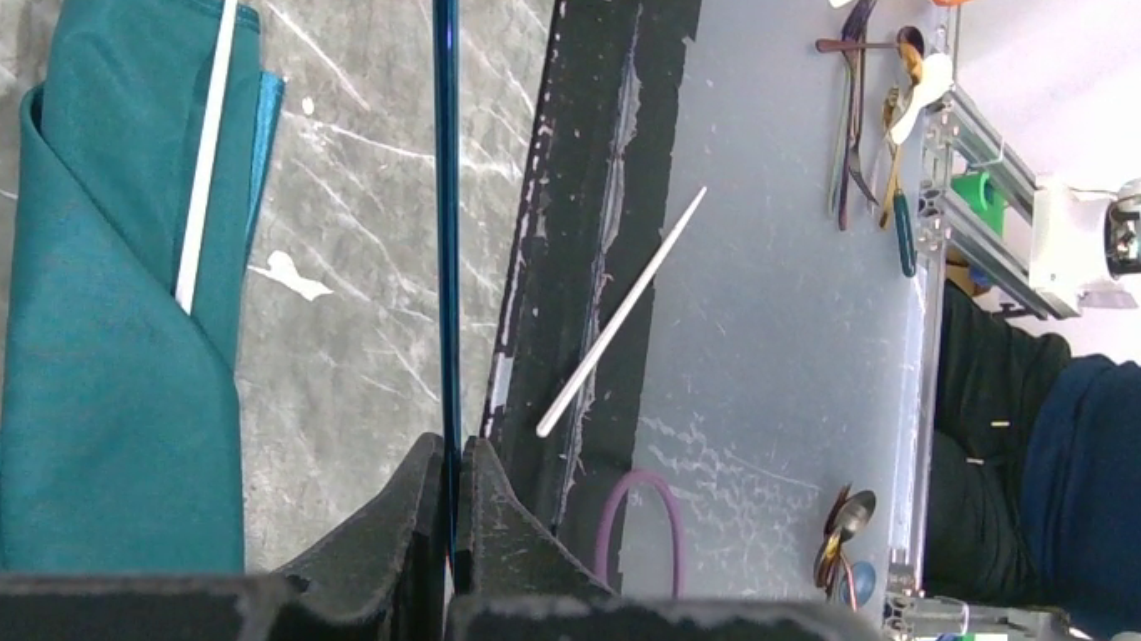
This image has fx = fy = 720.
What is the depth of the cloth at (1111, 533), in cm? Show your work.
Real span ≈ 33.2 cm
Edges: (1111, 363), (1111, 635)
Span in pixels = 635 − 363 = 272 px
Distance = focal length × real span ÷ span in pixels = 720 × 33.2 ÷ 272 = 87.9 cm
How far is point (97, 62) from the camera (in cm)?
26.5
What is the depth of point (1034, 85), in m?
1.546
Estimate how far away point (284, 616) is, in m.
0.037
